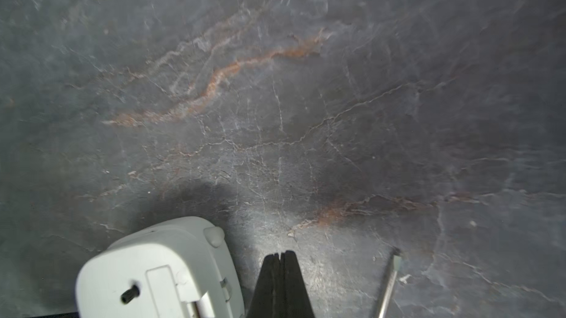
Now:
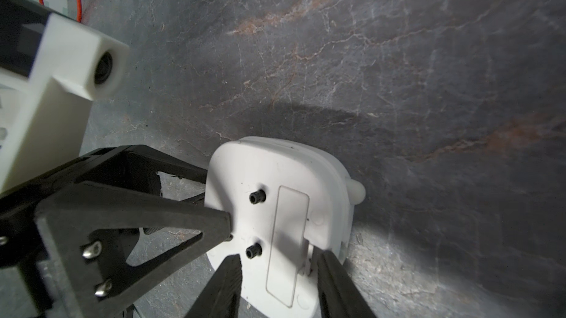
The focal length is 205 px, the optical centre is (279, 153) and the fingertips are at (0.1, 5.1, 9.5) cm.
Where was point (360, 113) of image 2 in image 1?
[238, 202]
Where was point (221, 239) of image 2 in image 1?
out of view
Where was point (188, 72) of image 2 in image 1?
[55, 158]
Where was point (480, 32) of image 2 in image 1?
[303, 148]
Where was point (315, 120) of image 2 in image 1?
[203, 208]
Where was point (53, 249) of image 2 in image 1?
out of view
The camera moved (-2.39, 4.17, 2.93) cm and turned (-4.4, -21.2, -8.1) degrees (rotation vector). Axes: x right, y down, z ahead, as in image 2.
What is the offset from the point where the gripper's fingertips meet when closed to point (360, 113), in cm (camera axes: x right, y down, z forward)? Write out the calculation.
Match in image 1: (238, 202)
Lens distortion: small, but non-square pixels can throw off triangulation
Estimated depth ≈ 11.8 cm
Right of the camera ≈ 4.7 cm
Down from the camera ≈ -2.1 cm
From the fingertips = (right, down, depth) - fingertips = (4.7, -2.1, 11.8) - (0.1, 5.1, 9.5) = (4.6, -7.2, 2.3) cm
If I closed now, would that point be between the fingertips? no
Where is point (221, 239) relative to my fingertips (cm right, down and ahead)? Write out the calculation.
Match in image 1: out of view, so can't triangulate
Estimated depth ≈ 12.3 cm
Right of the camera ≈ -3.4 cm
Down from the camera ≈ 4.8 cm
From the fingertips = (right, down, depth) - fingertips = (-3.4, 4.8, 12.3) - (0.1, 5.1, 9.5) = (-3.5, -0.3, 2.8) cm
If I closed now, would that point be between the fingertips? no
